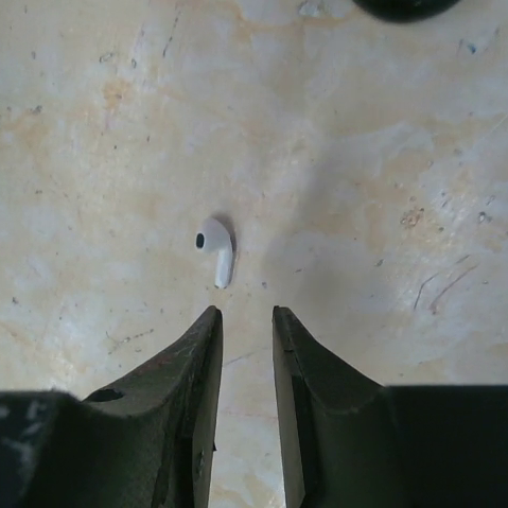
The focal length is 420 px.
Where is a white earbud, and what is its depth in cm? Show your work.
Pixel: (213, 238)
Edges: (203, 223), (231, 275)
Apparent size = sqrt((231 - 203)^2 + (275 - 223)^2) = 59 px
True size ≈ 2.7 cm
Depth = focal length * true size / apparent size = 420 * 2.7 / 59 = 19.2 cm
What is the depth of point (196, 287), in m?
0.195
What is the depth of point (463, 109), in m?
0.150
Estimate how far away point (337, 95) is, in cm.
15.8
